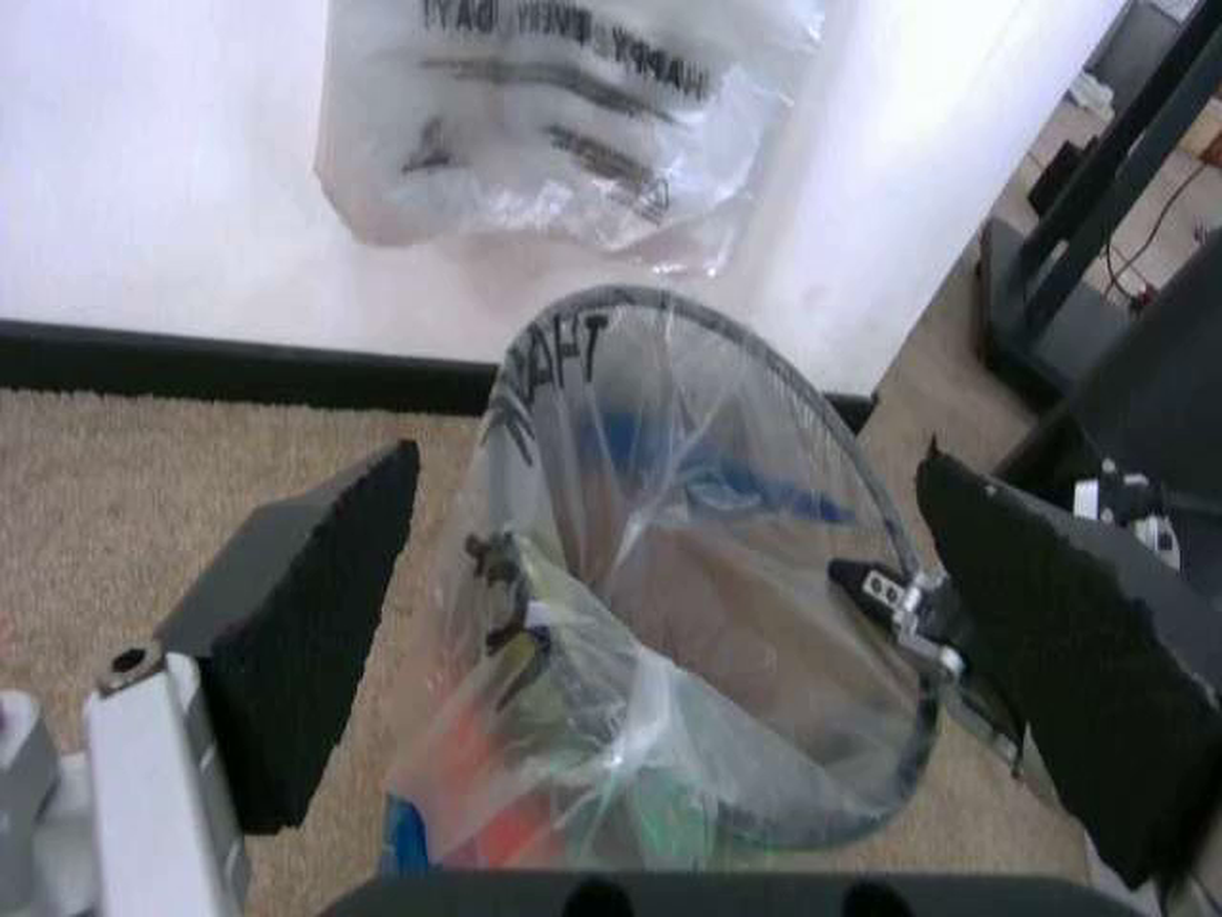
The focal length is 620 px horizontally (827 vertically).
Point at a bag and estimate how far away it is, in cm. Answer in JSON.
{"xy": [613, 125], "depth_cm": 45.6}
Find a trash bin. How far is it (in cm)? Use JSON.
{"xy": [707, 505], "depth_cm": 39.2}
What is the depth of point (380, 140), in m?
0.37
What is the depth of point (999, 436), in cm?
99.9
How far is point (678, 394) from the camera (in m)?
0.39
